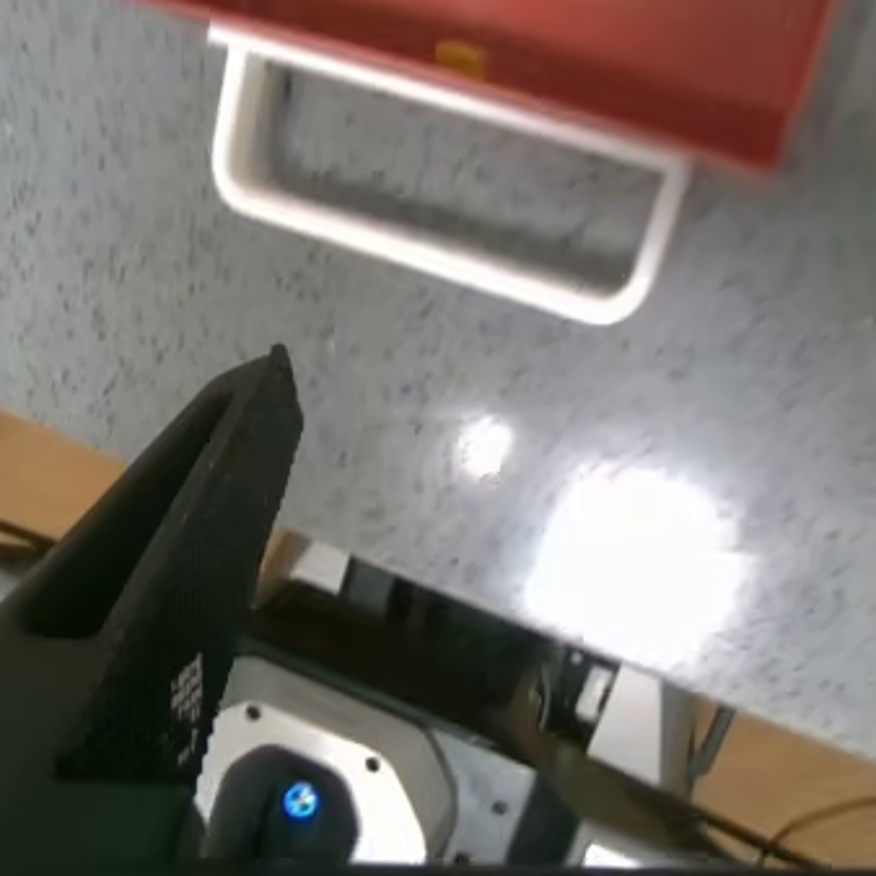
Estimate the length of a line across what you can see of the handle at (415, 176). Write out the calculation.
Real size ≈ 14.9 cm
Endpoints: (215, 120), (666, 247)
Apparent size = √((666 - 215)² + (247 - 120)²) = 469 px
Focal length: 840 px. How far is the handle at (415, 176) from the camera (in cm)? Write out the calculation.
Depth = focal length · real size / apparent size = 840 · 14.9 / 469 = 26.7 cm
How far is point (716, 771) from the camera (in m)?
1.188
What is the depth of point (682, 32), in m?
0.267
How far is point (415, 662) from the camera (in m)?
0.420
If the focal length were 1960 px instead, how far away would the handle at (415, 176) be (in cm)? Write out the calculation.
Depth = focal length · real size / apparent size = 1960 · 14.9 / 469 = 62.3 cm
